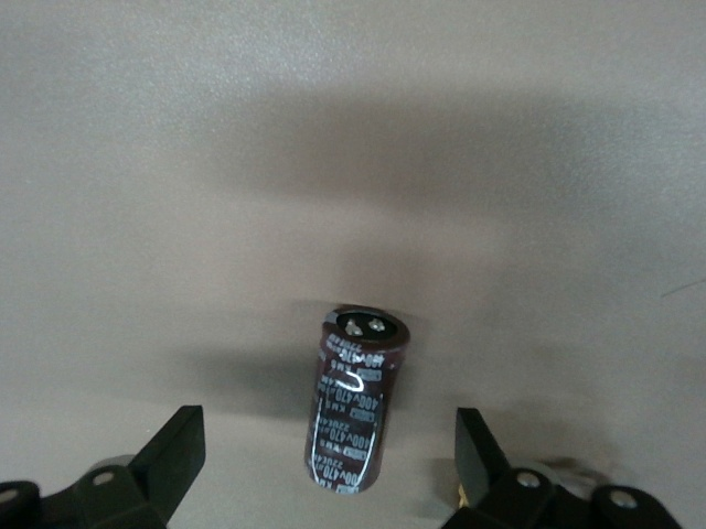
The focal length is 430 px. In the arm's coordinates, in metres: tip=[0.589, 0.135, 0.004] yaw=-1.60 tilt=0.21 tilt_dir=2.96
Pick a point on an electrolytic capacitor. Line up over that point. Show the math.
Electrolytic capacitor: at (355, 413)
Spot straight below the gripper: (329, 430)
Offset right in the image: about 0.011 m
Offset up in the image: about 0.019 m
Image right, in the arm's axes = (cos(yaw), sin(yaw)) = (cos(-1.60), sin(-1.60)) = (-0.029, -1.000)
Image up, in the arm's axes = (-sin(yaw), cos(yaw)) = (1.000, -0.029)
Move = offset right * image right + offset up * image up = 0.011 * (-0.029, -1.000) + 0.019 * (1.000, -0.029) = (0.019, -0.012) m
New position = tip + move = (0.589, 0.135) + (0.019, -0.012) = (0.608, 0.123) m
Distance to move = sqrt(0.019^2 + (-0.012)^2) = 0.022 m
Lined up already (within 0.02 m)? 0.022 >= 0.02, so no
